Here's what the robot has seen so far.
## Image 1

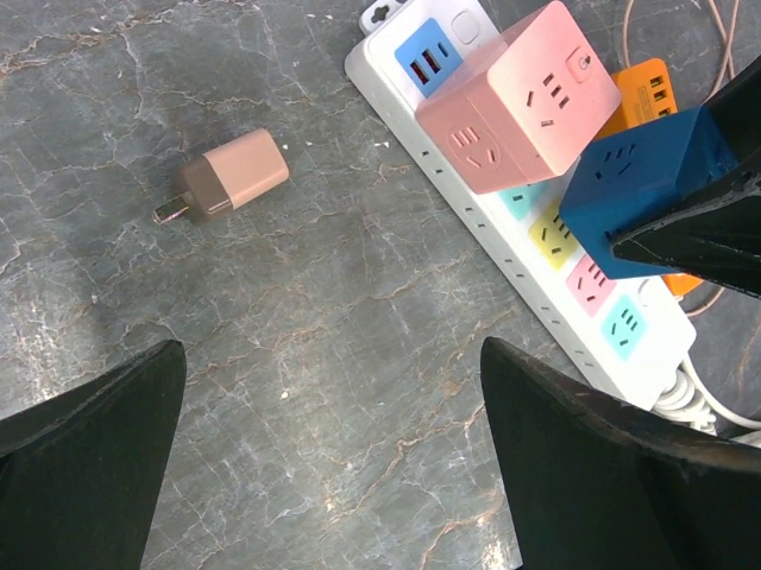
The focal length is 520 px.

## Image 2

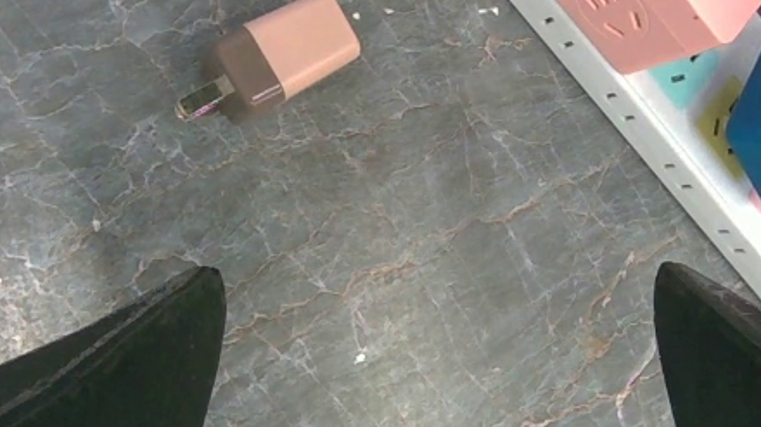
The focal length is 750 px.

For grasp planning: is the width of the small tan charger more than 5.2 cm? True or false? False
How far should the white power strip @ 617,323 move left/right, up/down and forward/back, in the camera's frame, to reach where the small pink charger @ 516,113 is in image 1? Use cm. Left 10.4 cm, up 9.8 cm and back 11.0 cm
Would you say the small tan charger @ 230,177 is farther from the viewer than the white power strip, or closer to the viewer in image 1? Closer
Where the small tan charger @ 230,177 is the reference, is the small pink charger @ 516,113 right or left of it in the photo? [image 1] Right
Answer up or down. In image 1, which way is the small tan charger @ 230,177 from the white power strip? Up
